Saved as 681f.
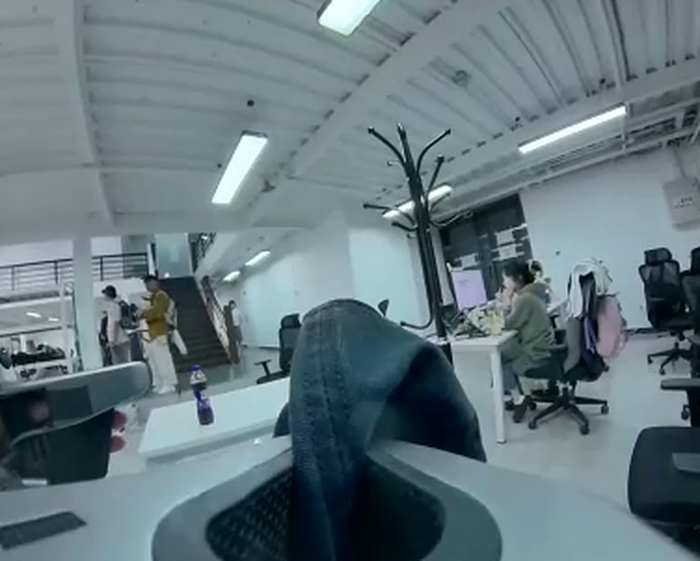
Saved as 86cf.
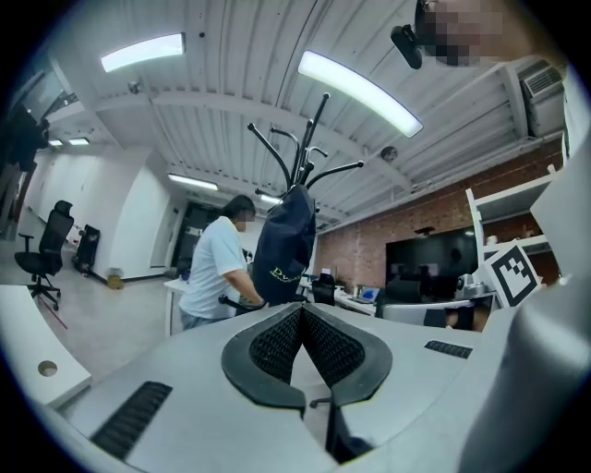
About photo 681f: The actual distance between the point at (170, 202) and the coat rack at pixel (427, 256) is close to 3.84 m.
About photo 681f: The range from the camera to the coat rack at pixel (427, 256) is 0.93 m.
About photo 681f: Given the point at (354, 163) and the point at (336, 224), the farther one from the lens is the point at (336, 224).
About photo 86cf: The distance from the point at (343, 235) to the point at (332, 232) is 0.60 m.
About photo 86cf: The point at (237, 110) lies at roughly 1.23 m from the camera.
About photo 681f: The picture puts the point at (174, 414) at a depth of 1.09 m.
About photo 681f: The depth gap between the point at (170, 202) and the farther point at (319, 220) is 1.28 m.
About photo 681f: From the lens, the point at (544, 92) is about 2.27 m away.
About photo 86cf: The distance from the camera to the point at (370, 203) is 3.12 m.
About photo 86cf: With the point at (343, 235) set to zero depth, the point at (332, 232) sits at 0.57 m.
